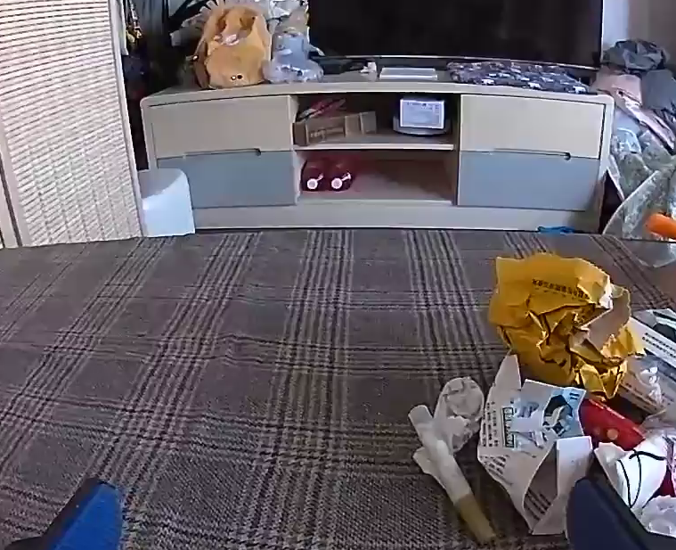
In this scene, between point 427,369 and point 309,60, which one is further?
point 309,60

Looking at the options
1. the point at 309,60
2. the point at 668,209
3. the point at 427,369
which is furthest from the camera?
the point at 309,60

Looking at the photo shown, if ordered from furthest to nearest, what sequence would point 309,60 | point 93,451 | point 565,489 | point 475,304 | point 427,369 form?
1. point 309,60
2. point 475,304
3. point 427,369
4. point 93,451
5. point 565,489

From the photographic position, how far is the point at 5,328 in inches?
20.76

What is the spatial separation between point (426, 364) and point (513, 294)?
0.115 meters

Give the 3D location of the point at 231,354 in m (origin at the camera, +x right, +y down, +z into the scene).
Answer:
(-0.093, 0.068, 0.468)

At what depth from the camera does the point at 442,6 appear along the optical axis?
1.770 meters

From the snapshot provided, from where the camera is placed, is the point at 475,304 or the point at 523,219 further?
the point at 523,219

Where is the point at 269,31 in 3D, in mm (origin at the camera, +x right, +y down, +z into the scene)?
(-230, -821, 1710)

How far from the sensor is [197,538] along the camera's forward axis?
0.959ft

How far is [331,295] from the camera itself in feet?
1.822

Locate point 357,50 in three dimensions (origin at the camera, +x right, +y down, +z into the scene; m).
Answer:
(0.068, -0.816, 1.874)

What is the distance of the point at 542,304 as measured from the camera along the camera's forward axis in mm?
337

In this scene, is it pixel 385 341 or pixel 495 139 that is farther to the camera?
pixel 495 139

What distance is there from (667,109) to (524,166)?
59.1cm

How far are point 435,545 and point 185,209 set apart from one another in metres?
1.457

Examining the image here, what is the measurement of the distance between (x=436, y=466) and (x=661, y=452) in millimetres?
140

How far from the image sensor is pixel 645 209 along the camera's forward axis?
1469 mm

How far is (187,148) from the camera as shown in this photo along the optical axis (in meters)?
1.682

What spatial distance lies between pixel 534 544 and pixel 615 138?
167.2 centimetres

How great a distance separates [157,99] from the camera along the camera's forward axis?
5.296 feet

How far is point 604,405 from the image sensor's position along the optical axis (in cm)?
32.3

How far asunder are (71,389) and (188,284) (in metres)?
0.196
